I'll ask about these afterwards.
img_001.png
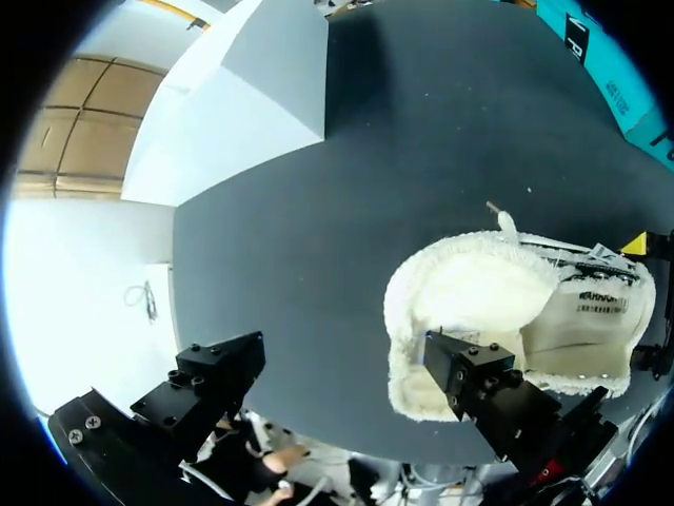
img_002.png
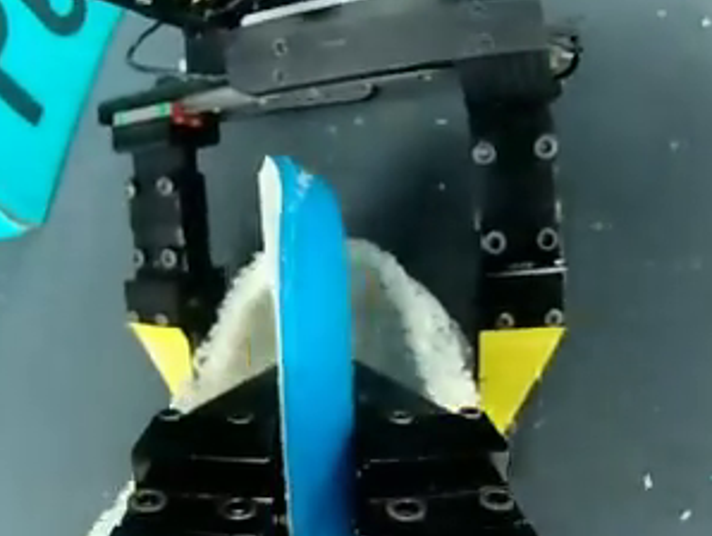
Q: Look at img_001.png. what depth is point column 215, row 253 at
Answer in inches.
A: about 11.5 inches
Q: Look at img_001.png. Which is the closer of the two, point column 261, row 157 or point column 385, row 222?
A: point column 385, row 222
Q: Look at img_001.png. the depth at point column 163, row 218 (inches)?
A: about 36.2 inches
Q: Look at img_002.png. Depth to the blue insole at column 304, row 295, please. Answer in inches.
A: about 3.7 inches
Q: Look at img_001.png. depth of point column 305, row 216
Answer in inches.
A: about 8.7 inches
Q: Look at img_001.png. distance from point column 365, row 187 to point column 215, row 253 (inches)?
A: about 9.4 inches
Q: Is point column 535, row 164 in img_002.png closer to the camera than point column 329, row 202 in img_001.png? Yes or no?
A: yes
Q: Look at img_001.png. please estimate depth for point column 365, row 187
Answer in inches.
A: about 7.6 inches
